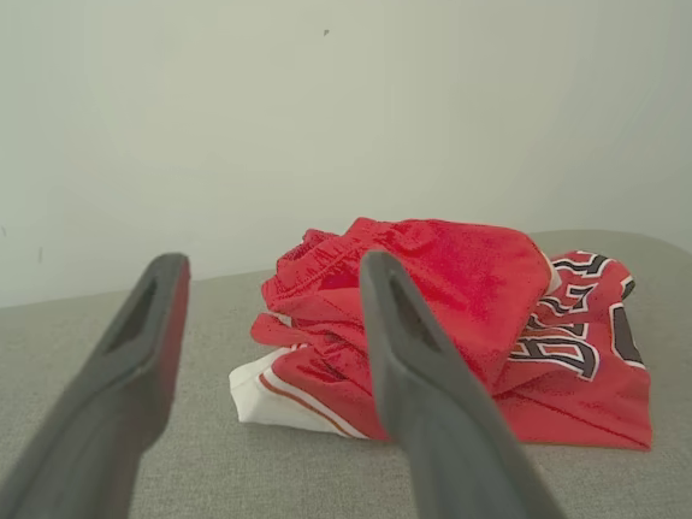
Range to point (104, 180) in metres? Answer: 0.648 m, roughly.
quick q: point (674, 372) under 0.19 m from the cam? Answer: no
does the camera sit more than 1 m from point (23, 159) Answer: no
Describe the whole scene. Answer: A bunched-up red garment with white parts and outlined dark lettering rests on a gray, fabric-like surface. A plain pale wall is behind it. Two blurry gray gripper fingers reach in from the bottom of the view.
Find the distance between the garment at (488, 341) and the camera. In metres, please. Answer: Close to 0.306 m.
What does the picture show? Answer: A crumpled red garment with white trim and dark lettering lies on a gray surface, seen between two gripper fingers.
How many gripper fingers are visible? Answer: Two gripper fingers are visible.
